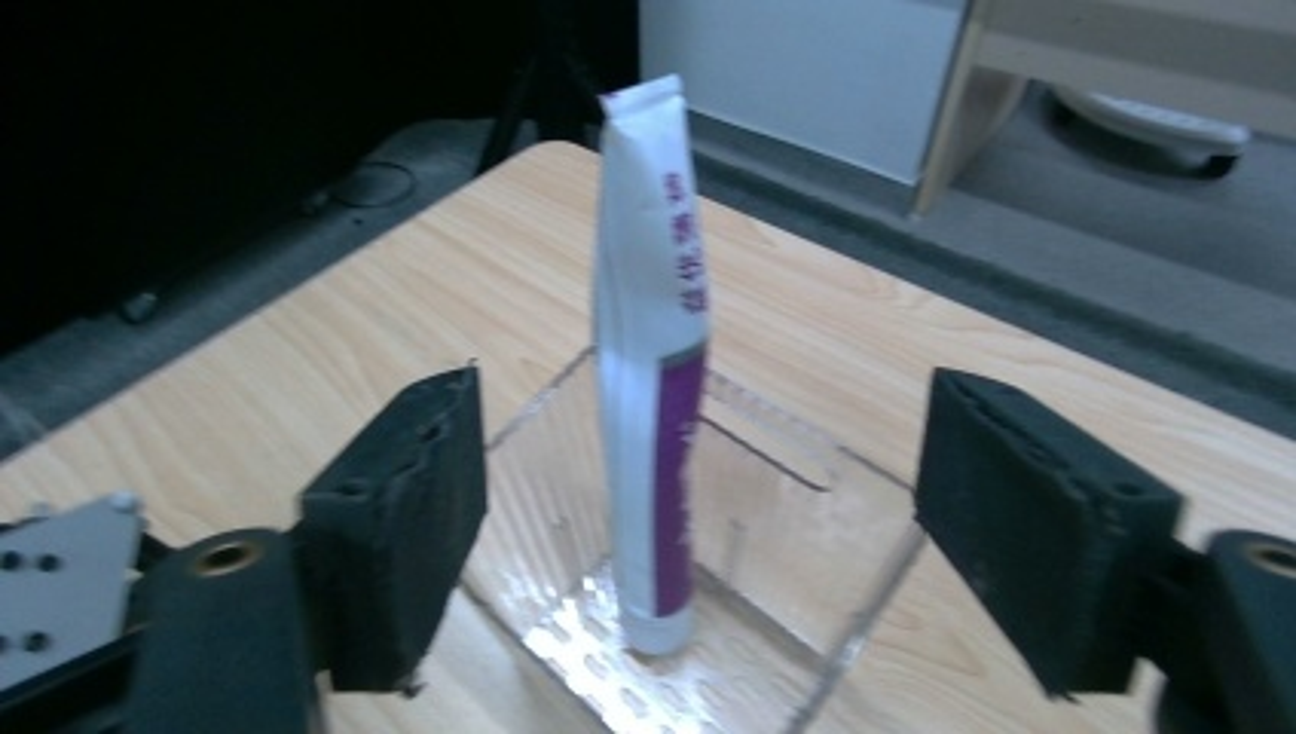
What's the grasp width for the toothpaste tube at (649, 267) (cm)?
3.2 cm
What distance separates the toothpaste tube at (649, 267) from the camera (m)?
0.170 m
